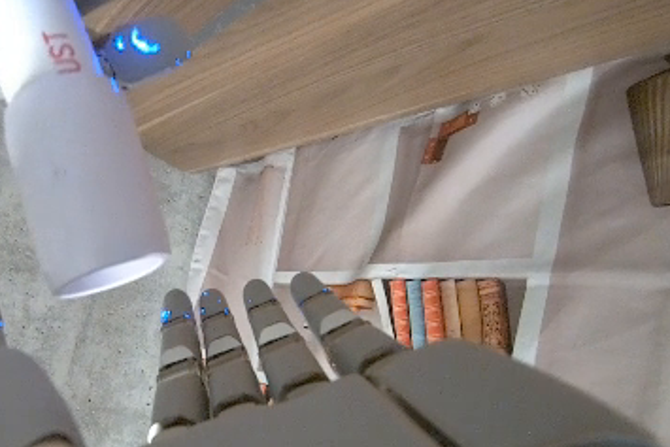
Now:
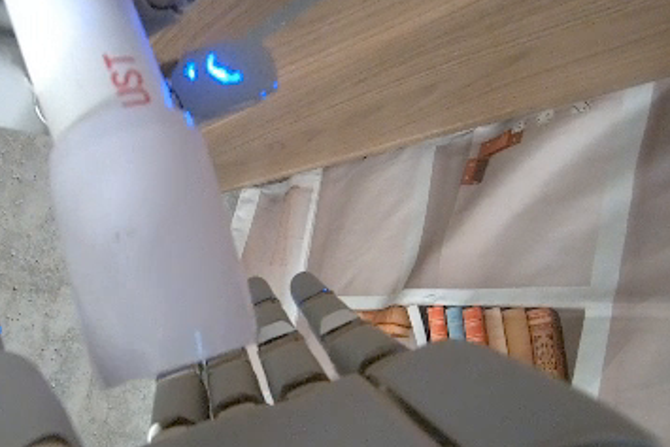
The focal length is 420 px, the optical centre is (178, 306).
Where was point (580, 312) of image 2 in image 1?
[523, 281]
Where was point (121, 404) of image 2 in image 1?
[103, 380]
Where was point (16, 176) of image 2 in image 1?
out of view
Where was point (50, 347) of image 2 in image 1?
[31, 326]
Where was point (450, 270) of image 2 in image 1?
[410, 245]
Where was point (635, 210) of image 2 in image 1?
[572, 187]
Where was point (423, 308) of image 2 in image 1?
[386, 281]
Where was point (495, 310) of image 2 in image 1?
[450, 281]
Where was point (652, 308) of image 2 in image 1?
[583, 277]
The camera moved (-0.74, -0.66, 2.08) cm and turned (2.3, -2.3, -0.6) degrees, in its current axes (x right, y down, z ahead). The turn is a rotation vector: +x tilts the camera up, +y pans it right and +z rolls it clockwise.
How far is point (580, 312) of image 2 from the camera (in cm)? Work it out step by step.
Match in image 1: (523, 281)
Lens distortion: small
With the camera's turn undone = (523, 281) rotated by (-2.3, 2.3, 0.6) degrees = (552, 301)
Shift in x = 552 - 580 = -28 px
Pixels from centre = 552 - 178 = 374 px
Depth = (focal length * move right - pixels from centre * move ahead) / shift = (420 * (-0.74) - 374 * 2.08) / (-28) = (-310.8 - 777.92) / (-28) = -1088.72 / (-28) = 38.9 cm
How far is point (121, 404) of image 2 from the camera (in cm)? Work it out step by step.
Match in image 1: (103, 380)
Lens distortion: small, but non-square pixels can throw off triangulation
Depth by eye ≈ 83.9 cm
